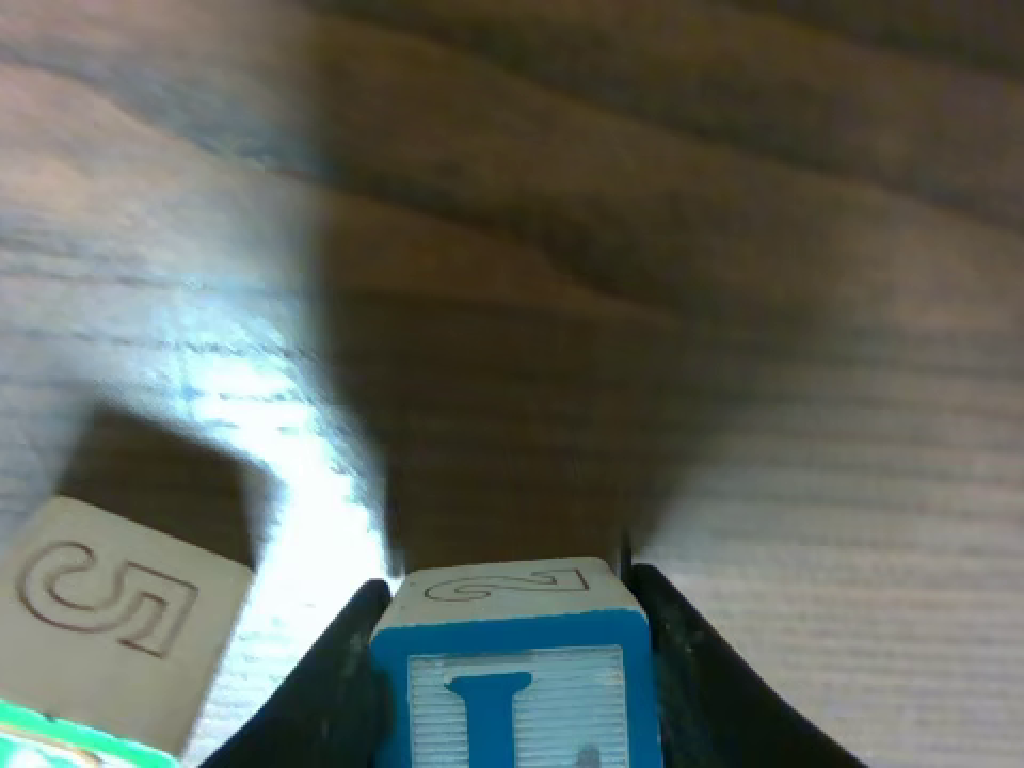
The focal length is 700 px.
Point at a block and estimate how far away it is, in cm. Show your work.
Location: (510, 641)
Edge pixels: (376, 663), (651, 663)
Size in pixels = 651 - 376 = 275 px
Real size ≈ 3.0 cm
Depth = focal length · real size / size in pixels = 700 · 3.0 / 275 = 7.6 cm
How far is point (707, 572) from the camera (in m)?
0.105
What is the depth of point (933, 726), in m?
0.122
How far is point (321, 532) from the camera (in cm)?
10.0
